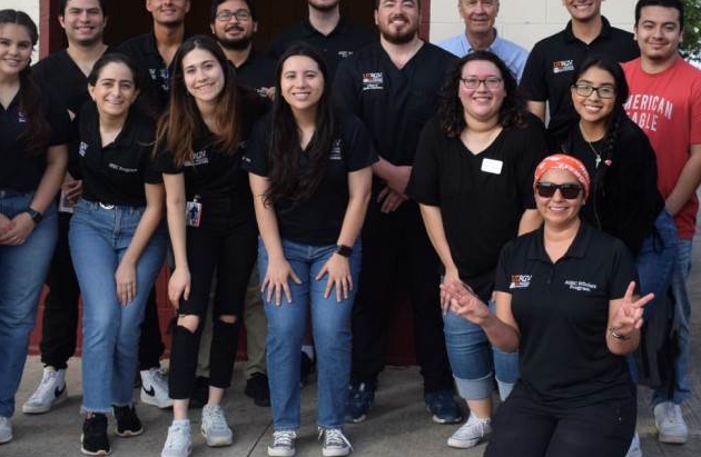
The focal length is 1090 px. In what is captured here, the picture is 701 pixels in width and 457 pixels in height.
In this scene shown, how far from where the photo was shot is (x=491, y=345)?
500 centimetres

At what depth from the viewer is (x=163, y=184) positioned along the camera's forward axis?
4991 millimetres

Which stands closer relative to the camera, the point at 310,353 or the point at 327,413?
the point at 327,413

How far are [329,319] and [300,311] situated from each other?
0.14m

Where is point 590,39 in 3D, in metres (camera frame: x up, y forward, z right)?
(0.97, 5.61, 1.23)

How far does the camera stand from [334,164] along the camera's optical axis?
16.2ft

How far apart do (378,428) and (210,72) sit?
1.95 m

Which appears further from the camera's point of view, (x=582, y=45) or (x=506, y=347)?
(x=582, y=45)

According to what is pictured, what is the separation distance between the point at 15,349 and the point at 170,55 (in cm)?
190

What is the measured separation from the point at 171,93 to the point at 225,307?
1.02 m

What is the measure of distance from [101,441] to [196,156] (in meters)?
1.38

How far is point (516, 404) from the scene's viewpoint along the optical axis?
14.6 feet

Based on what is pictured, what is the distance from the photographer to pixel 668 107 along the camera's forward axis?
5105 mm

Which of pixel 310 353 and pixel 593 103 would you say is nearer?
pixel 593 103

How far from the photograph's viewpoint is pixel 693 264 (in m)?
11.6

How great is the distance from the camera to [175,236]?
4.93 m

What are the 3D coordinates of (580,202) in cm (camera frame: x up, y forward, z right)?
(10, 433, 91)

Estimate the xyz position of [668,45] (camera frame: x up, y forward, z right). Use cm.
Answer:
(86, 511, 148)

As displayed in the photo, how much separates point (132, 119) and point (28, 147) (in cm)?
50

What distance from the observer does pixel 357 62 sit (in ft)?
18.2

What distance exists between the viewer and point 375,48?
558 cm
